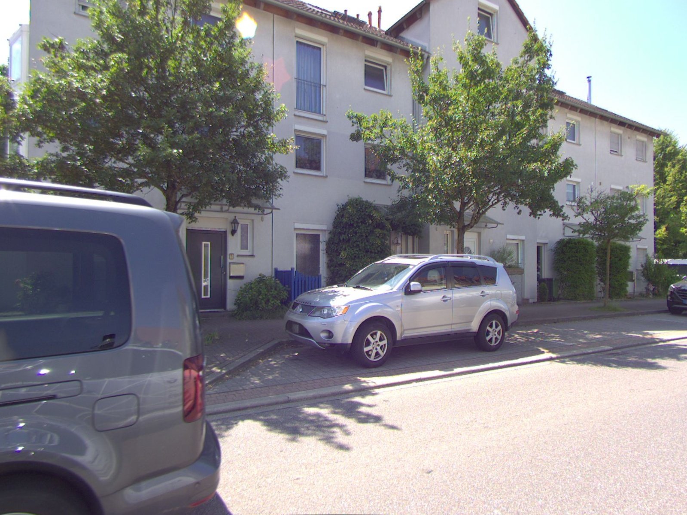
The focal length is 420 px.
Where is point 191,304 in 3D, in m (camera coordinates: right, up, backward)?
(-1.14, -0.34, -3.16)

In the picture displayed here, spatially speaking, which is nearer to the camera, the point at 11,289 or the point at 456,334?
the point at 11,289

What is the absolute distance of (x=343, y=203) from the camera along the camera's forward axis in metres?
12.4

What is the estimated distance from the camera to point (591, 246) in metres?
19.0

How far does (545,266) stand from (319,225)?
11.1m

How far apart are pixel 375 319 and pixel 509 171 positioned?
4.59 metres

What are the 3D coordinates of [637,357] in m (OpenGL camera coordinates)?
(5.11, -1.67, -7.39)

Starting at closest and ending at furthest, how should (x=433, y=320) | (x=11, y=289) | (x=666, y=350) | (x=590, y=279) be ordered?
1. (x=11, y=289)
2. (x=433, y=320)
3. (x=666, y=350)
4. (x=590, y=279)

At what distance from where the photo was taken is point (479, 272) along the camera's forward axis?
7799 mm

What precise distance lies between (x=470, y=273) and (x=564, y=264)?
38.4 feet

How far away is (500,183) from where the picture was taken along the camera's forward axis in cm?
1012

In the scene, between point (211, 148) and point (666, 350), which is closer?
point (211, 148)

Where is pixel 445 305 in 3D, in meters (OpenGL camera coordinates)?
(1.70, -0.78, -7.08)

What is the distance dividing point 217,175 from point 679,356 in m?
8.26

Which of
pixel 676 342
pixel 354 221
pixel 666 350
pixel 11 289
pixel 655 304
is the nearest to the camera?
pixel 11 289

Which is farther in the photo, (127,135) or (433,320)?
(433,320)

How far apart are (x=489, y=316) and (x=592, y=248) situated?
41.1 feet

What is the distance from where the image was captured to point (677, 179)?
37277 mm

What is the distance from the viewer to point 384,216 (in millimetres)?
13050

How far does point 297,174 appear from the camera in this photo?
12296mm

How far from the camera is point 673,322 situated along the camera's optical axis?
11.6m

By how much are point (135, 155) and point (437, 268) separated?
494 centimetres

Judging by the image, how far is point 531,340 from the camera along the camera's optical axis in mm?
8535
